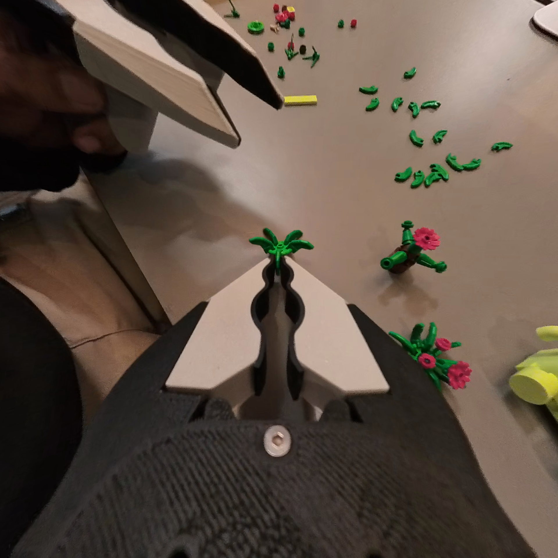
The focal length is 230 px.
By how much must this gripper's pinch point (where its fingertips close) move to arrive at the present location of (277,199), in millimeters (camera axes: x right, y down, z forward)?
(-1, -49, 36)

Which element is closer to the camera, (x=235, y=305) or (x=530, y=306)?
(x=235, y=305)

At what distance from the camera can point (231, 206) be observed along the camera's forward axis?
0.185m

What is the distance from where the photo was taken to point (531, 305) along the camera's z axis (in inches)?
6.38

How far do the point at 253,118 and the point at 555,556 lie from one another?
0.346m

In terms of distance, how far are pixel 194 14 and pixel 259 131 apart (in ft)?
0.331

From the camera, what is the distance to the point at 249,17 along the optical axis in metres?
0.278

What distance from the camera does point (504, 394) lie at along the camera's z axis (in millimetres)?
142

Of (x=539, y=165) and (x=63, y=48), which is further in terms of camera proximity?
(x=539, y=165)

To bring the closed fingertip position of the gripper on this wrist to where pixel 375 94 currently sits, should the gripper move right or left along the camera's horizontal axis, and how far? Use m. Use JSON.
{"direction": "right", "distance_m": 0.097}

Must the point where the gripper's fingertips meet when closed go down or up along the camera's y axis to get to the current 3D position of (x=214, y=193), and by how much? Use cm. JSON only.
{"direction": "up", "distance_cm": 5.4}

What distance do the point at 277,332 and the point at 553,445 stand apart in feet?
0.554

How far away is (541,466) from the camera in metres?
0.129

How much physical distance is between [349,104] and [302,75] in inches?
2.41

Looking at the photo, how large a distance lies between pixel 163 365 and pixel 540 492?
20.2 cm

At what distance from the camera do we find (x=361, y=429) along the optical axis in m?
0.052

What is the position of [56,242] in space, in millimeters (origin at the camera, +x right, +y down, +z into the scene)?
(-200, -33, 210)

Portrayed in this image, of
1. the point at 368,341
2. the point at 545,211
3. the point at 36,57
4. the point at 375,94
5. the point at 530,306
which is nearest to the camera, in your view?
the point at 368,341

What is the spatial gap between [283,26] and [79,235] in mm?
320

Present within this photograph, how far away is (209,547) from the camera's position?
37mm

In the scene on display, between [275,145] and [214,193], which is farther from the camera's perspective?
[275,145]

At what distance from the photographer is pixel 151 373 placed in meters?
0.067

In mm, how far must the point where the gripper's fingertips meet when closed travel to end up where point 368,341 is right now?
88

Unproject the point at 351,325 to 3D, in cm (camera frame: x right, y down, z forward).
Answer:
(2.6, 1.7, 8.4)

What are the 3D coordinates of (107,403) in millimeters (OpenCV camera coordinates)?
(-44, 32, 60)

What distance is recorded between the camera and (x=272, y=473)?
4.5 centimetres

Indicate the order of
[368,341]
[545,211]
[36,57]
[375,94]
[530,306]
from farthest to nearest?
[375,94]
[545,211]
[530,306]
[36,57]
[368,341]
